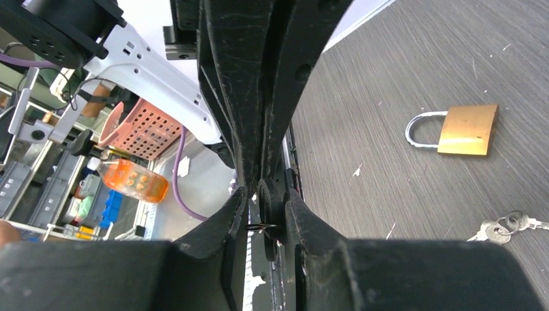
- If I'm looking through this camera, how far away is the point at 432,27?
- 45.5 centimeters
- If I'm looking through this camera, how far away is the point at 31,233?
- 287.9 centimeters
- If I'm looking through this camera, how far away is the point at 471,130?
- 32.5 centimeters
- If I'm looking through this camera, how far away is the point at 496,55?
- 36.6 centimeters
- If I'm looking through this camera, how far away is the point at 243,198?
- 12.3 centimeters
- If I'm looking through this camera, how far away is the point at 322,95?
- 55.8 centimeters
